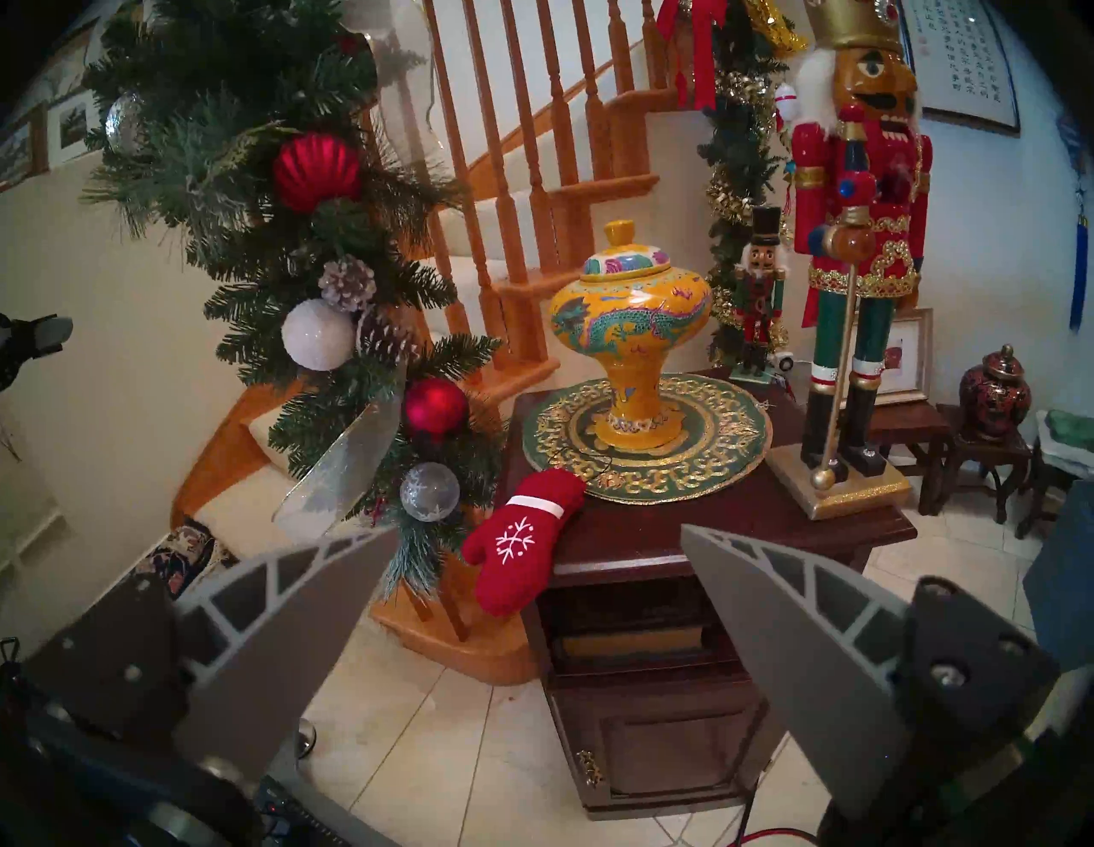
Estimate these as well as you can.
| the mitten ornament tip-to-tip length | 12 cm. |
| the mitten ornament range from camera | 30 cm. |
